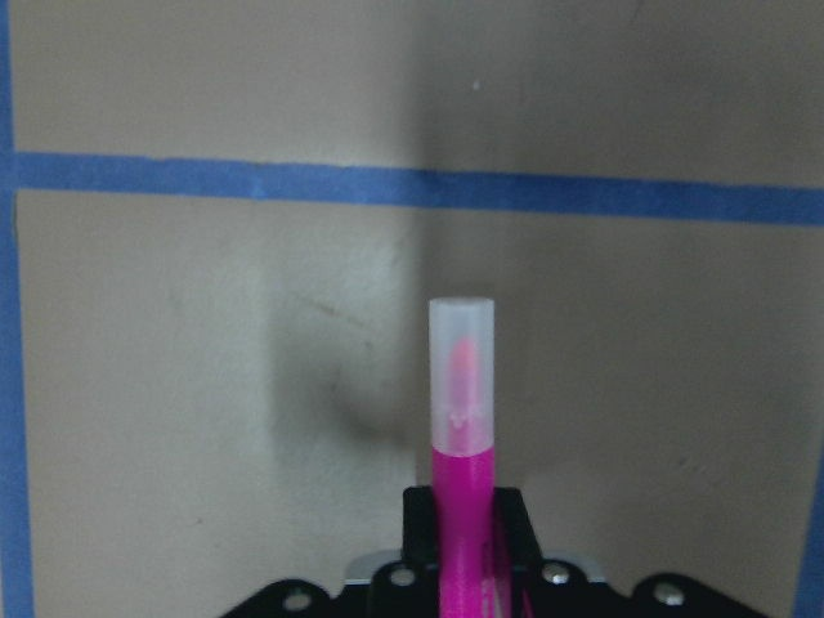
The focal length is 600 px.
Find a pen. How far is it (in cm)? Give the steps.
Pixel: (461, 322)
Opposite edges: (433, 457), (493, 457)
Size in pixels = 493 - 433 = 60 px
True size: about 1.5 cm
Depth = focal length * true size / size in pixels = 600 * 1.5 / 60 = 15.0 cm
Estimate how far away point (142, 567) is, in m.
0.186
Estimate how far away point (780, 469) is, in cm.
17.4
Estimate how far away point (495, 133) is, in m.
0.157
